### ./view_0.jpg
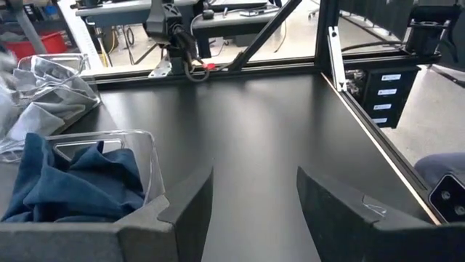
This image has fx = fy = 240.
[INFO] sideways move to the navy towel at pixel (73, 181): left 13.7 centimeters
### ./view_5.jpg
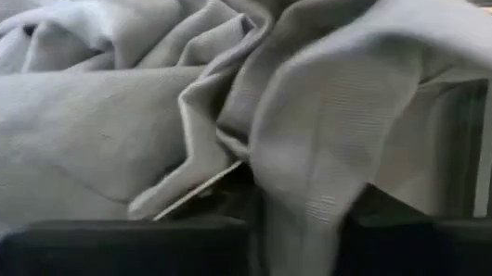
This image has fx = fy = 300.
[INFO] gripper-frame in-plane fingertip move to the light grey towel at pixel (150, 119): left 4.7 centimeters; up 1.8 centimeters
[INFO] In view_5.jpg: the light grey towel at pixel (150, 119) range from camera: 10.0 centimeters
